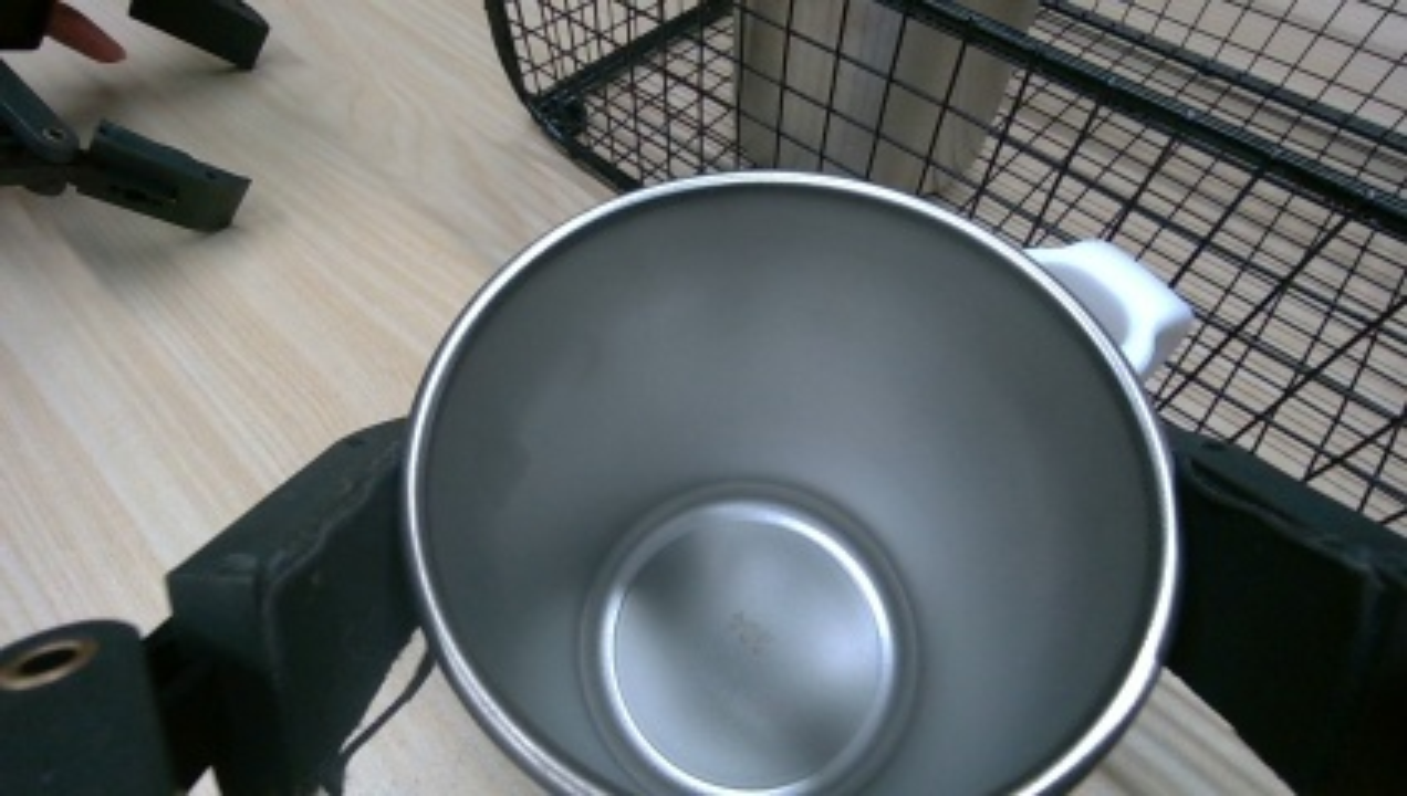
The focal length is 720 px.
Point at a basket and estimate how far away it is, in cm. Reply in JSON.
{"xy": [1252, 91], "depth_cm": 27.3}
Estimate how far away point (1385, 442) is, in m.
0.19
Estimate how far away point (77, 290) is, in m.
0.23
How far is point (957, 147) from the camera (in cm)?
21.1
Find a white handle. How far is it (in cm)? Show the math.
Position in the image: (1139, 313)
Opposite edges: (1075, 246), (1172, 350)
Span in pixels = √((1172 − 1075)² + (350 − 246)²) = 142 px
Physical span ≈ 2.1 cm
Distance from the camera = focal length × physical span ÷ span in pixels = 720 × 2.1 ÷ 142 = 10.6 cm
